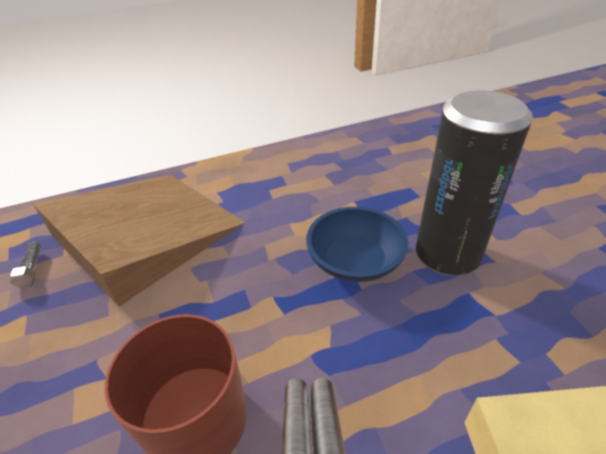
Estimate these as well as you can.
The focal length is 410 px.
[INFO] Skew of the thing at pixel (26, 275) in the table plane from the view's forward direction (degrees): 11°
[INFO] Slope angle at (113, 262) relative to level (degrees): 16°
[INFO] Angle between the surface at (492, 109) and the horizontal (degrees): 0°
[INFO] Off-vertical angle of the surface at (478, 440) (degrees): 0°
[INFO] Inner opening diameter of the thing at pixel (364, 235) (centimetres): 7.3 centimetres
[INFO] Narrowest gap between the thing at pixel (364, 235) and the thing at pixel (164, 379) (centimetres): 9.8 centimetres
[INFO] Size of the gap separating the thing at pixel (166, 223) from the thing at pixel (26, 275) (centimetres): 1.3 centimetres
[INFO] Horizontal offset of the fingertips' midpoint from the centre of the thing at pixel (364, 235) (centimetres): 20.2 centimetres
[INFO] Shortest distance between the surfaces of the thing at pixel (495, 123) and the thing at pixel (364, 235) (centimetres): 1.0 centimetres
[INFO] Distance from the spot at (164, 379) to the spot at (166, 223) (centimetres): 14.9 centimetres
